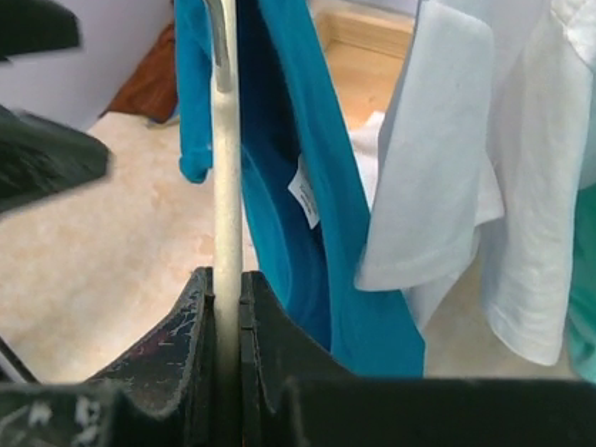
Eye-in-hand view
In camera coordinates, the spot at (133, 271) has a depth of 67 cm.
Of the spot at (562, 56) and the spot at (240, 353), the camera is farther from the spot at (562, 56).
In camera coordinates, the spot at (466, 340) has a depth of 55 cm.
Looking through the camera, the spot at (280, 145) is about 20 cm away.
